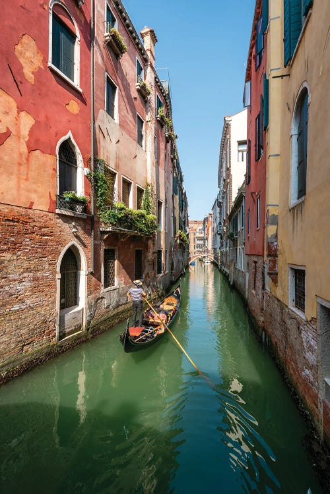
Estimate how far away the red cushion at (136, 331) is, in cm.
619.9
